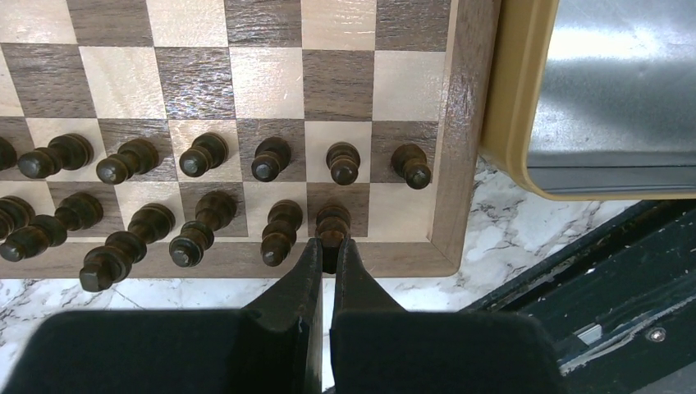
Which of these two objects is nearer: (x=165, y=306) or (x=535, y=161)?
(x=535, y=161)

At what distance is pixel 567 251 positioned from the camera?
226mm

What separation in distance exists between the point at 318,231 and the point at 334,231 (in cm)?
1.7

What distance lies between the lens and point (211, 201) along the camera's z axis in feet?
0.539

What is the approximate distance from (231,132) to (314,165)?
4.0 centimetres

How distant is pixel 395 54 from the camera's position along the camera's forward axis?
0.151 metres

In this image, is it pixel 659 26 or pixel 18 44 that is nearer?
pixel 18 44

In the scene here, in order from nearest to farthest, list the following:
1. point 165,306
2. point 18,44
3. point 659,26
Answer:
point 18,44
point 659,26
point 165,306

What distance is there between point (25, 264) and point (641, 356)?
1.295 ft

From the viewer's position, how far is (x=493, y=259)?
22.3cm

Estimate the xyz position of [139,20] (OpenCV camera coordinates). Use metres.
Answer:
(-0.086, -0.073, 0.142)

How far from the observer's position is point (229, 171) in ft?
0.551

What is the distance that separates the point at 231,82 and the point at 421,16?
0.279 feet

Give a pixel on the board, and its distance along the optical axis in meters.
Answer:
[465,123], 0.164 meters

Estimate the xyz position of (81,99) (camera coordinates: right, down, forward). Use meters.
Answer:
(-0.117, -0.044, 0.153)

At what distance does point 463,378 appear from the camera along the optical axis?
30 millimetres

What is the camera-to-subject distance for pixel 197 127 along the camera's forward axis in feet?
0.523

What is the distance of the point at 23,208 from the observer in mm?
167
